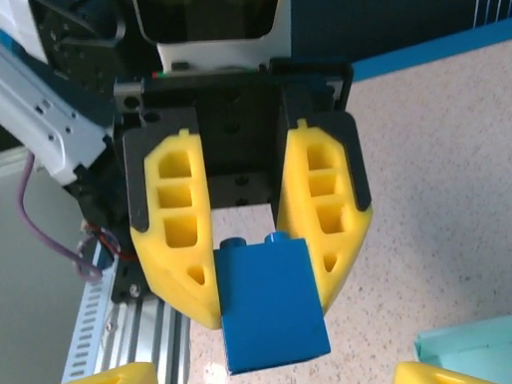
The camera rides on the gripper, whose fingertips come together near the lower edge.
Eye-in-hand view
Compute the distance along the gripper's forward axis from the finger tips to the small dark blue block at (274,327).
approx. 26 millimeters
